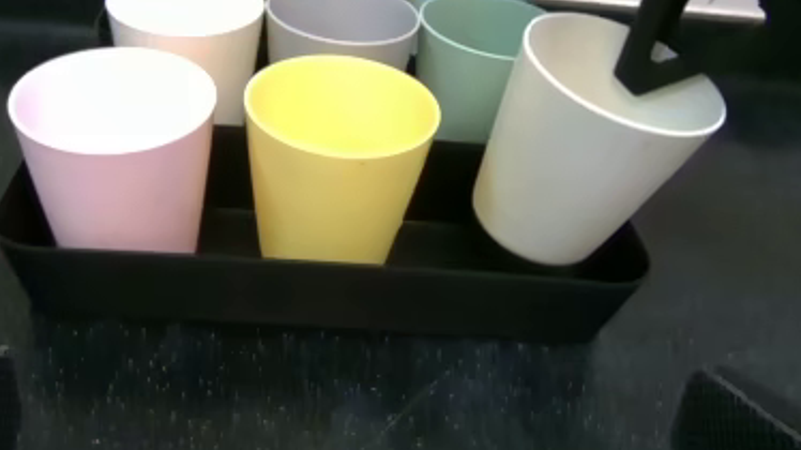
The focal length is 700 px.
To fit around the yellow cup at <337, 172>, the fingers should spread 6.6 centimetres.
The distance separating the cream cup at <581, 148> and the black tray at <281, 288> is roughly 12.3 centimetres.
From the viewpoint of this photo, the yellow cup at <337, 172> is 24.7 centimetres away.
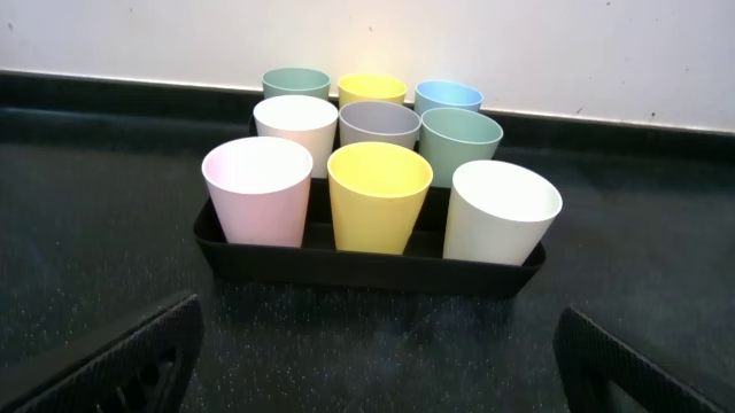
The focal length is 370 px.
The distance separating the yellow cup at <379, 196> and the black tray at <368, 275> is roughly 7.0 centimetres.
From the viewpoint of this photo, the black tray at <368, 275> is 28.2 centimetres away.
